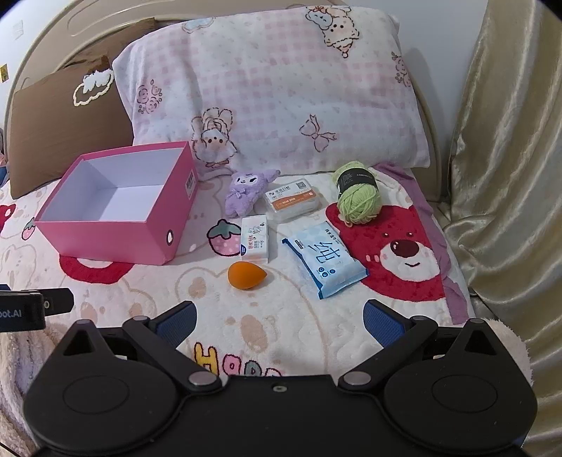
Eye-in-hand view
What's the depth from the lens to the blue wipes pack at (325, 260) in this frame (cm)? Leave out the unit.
38.1
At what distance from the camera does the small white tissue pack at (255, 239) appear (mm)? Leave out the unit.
413
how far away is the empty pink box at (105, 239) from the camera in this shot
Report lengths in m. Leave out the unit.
0.361
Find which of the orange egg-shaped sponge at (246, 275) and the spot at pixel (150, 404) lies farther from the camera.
orange egg-shaped sponge at (246, 275)
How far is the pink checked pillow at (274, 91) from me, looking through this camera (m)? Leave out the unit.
0.454
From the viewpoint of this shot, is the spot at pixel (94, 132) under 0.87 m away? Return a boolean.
true
